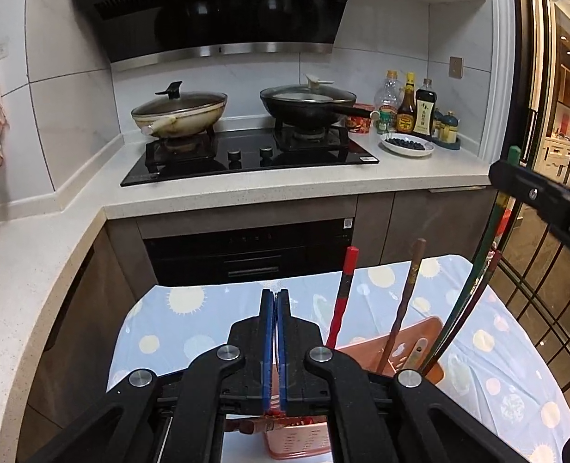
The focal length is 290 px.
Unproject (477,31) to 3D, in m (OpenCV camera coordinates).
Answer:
(0.781, -0.785, 0.724)

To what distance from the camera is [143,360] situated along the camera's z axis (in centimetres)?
34.7

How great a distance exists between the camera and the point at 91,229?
1.807ft

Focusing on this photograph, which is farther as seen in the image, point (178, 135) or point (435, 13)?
point (435, 13)

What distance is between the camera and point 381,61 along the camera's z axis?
1.080m

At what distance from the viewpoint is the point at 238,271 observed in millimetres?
827

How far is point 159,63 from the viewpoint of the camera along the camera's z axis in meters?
0.918

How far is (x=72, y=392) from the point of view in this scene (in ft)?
1.194

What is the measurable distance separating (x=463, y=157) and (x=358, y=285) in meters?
0.817

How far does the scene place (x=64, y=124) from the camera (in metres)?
0.594

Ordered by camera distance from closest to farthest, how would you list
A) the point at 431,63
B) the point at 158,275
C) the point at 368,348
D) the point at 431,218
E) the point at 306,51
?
1. the point at 368,348
2. the point at 158,275
3. the point at 431,218
4. the point at 306,51
5. the point at 431,63

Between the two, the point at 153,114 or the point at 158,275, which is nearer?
the point at 153,114

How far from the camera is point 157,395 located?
64 millimetres

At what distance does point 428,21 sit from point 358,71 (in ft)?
1.676

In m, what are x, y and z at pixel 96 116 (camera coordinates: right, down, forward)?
(-0.674, -0.408, 0.795)

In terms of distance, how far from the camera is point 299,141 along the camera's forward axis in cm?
92.3

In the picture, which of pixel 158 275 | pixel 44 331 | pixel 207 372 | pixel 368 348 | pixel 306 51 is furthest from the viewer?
pixel 306 51

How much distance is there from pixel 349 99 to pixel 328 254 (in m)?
0.496

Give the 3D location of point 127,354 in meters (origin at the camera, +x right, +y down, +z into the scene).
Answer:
(-0.234, 0.188, 0.352)

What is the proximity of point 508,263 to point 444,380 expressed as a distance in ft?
3.177

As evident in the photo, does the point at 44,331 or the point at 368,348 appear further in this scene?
the point at 44,331

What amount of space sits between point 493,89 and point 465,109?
196 mm

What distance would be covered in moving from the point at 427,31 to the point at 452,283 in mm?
1254
